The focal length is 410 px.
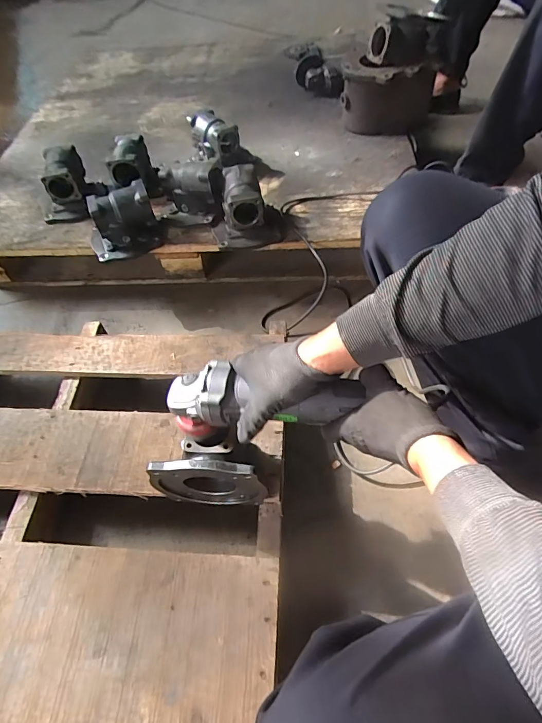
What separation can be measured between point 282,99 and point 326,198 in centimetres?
47.1

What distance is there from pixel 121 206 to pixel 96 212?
5.1 centimetres

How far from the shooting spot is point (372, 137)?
42.30 inches

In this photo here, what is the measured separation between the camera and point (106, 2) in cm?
190.7

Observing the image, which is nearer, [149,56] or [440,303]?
[440,303]

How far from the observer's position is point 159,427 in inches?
27.49

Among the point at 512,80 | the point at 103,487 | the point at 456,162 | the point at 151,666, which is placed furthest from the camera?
the point at 456,162

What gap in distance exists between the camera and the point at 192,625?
1.744 ft

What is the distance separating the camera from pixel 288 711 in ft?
0.740

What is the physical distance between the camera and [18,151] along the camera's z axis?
1.167 m

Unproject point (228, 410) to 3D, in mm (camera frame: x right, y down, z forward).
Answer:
(-50, 58, 482)

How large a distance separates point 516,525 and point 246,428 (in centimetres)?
27.1

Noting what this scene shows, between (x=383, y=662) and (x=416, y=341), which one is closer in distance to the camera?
(x=383, y=662)

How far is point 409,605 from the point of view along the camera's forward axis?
0.629m

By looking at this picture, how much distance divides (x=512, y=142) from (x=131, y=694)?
1.256 metres

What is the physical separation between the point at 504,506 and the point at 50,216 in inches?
42.37

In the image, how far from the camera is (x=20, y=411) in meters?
0.726

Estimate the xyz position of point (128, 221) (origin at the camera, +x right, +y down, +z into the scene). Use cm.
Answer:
(-29.8, -29.4, 85.9)

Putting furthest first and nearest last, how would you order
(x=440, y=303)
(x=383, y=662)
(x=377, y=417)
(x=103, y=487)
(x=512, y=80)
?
(x=512, y=80) > (x=103, y=487) > (x=377, y=417) > (x=440, y=303) > (x=383, y=662)

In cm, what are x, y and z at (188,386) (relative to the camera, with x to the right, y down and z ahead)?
(-10.2, 3.1, 50.8)

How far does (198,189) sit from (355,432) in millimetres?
671

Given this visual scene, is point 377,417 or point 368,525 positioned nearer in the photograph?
point 377,417

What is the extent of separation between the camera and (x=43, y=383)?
894mm
